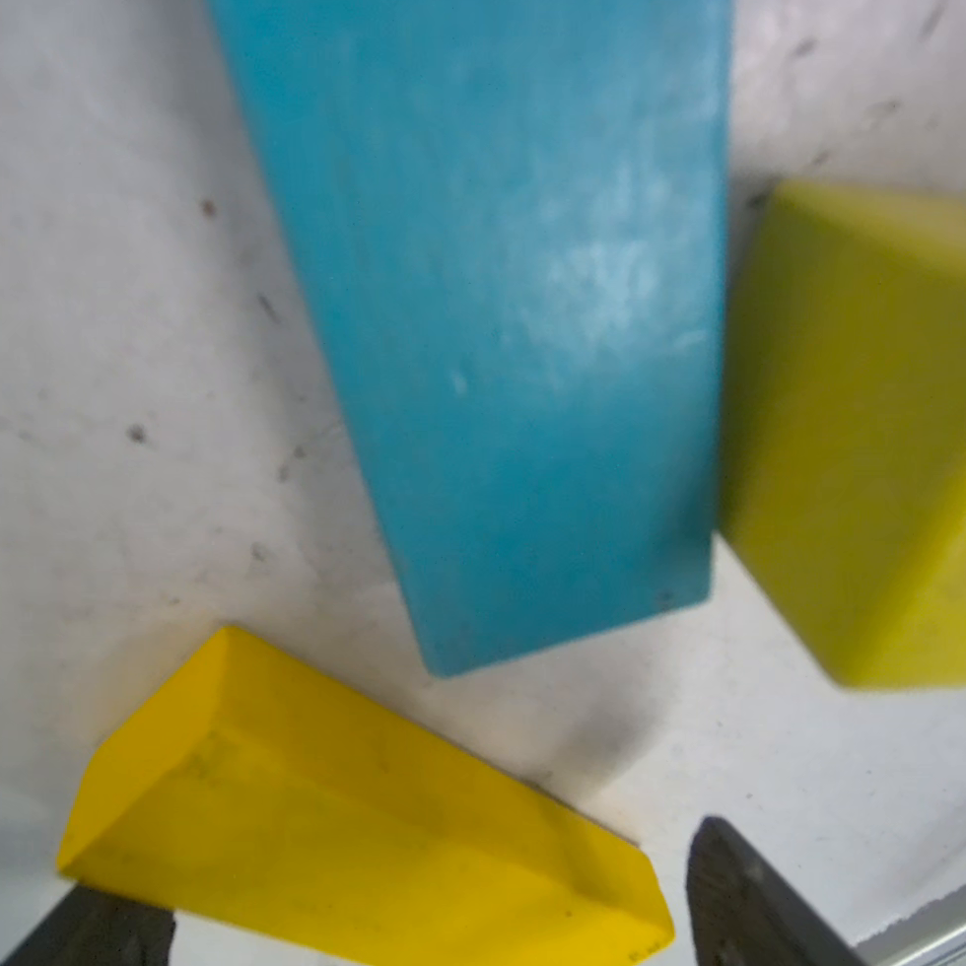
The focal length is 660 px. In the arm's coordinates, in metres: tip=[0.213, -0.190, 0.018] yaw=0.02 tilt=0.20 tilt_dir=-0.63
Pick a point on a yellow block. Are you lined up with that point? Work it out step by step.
Yellow block: pixel (336, 830)
Spot straight below the gripper: (412, 847)
Offset right in the image ≈ -0.011 m
Offset up in the image ≈ 0.024 m
Image right, in the arm's axes = (cos(yaw), sin(yaw)) = (cos(0.02), sin(0.02)) = (1.000, 0.020)
Image up, in the arm's axes = (-sin(yaw), cos(yaw)) = (-0.020, 1.000)
Move = offset right × image right + offset up × image up = -0.011 × (1.000, 0.020) + 0.024 × (-0.020, 1.000) = (-0.011, 0.024) m
New position = tip + move = (0.213, -0.190) + (-0.011, 0.024) = (0.202, -0.166) m
Length of the move = √((-0.011)² + 0.024²) = 0.026 m
Lined up (within 0.02 m)? 0.026 ≥ 0.02, so no
